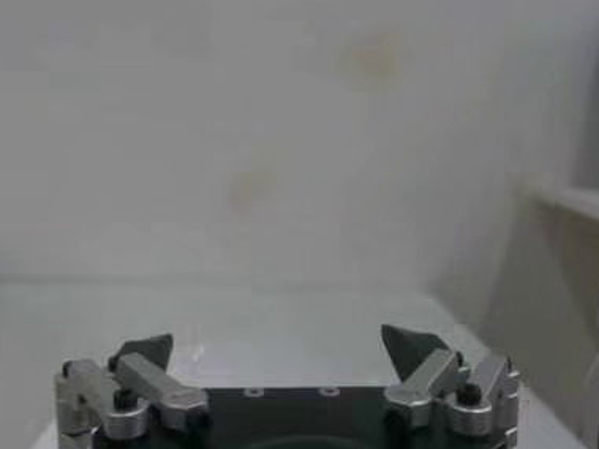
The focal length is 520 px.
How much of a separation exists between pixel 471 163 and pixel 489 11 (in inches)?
7.58

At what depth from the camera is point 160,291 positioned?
2.244 ft

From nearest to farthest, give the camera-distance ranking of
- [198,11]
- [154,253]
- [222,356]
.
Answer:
1. [222,356]
2. [198,11]
3. [154,253]

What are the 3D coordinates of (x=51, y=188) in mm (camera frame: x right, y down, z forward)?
(-323, -46, 650)

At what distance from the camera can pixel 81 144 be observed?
646mm

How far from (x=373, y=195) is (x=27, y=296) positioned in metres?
0.473

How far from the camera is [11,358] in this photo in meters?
0.498

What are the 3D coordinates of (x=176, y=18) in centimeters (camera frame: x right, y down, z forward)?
(-15.0, -24.9, 61.4)

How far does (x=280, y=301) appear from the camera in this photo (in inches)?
26.65

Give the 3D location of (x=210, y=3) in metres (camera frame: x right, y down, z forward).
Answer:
(-0.108, -0.265, 0.616)

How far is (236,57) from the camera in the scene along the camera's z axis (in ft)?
2.093

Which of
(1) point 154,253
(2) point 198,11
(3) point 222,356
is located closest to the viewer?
(3) point 222,356

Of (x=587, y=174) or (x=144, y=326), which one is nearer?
(x=144, y=326)

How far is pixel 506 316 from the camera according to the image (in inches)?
31.16

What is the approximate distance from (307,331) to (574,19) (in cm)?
52.4

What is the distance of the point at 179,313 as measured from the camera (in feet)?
2.050

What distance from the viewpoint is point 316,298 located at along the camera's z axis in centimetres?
69.6

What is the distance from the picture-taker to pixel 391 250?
738 mm

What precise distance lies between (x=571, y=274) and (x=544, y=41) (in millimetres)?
330

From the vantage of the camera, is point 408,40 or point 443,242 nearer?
point 408,40

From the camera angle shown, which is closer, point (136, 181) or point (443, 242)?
point (136, 181)

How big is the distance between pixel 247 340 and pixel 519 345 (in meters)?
0.452

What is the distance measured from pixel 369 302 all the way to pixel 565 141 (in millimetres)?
347
